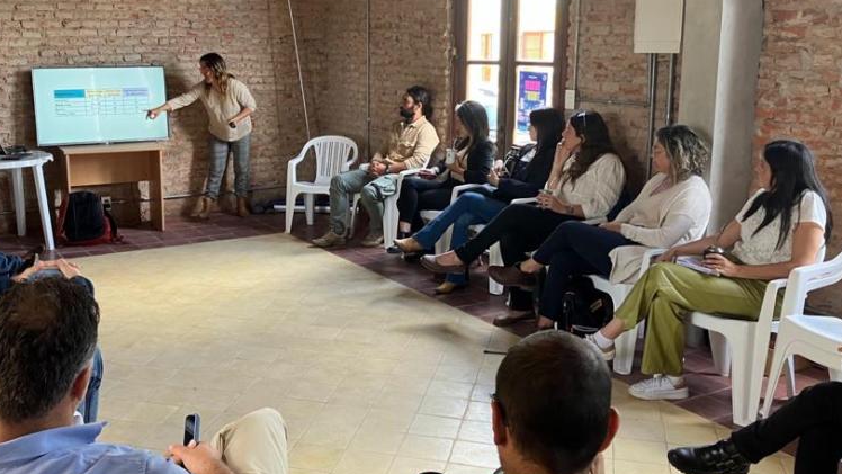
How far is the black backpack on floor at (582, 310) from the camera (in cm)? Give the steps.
Endpoints: (584, 276), (584, 336)
True span: about 31.6 cm
Span in the image = 336 - 276 = 60 px
Focal length: about 880 px
Depth = focal length * true span / span in the image = 880 * 31.6 / 60 = 463.5 cm
